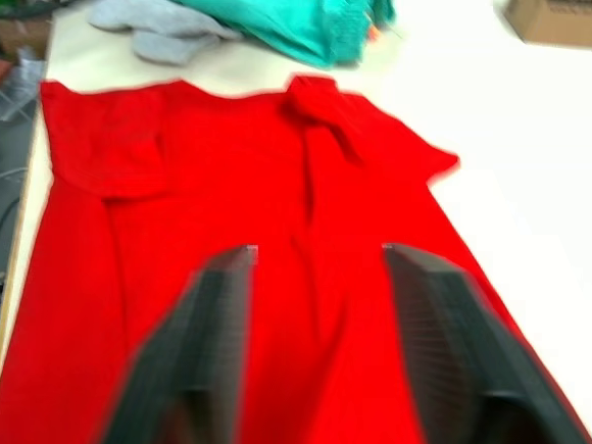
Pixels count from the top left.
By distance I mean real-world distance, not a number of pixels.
range point (x=79, y=373) to point (x=240, y=20) - 35.2 cm
distance from camera to point (x=159, y=342) - 6.3 cm
point (x=293, y=219) depth (from camera) - 25.6 cm
point (x=365, y=184) range from camera - 28.2 cm
point (x=79, y=373) z-depth - 18.2 cm
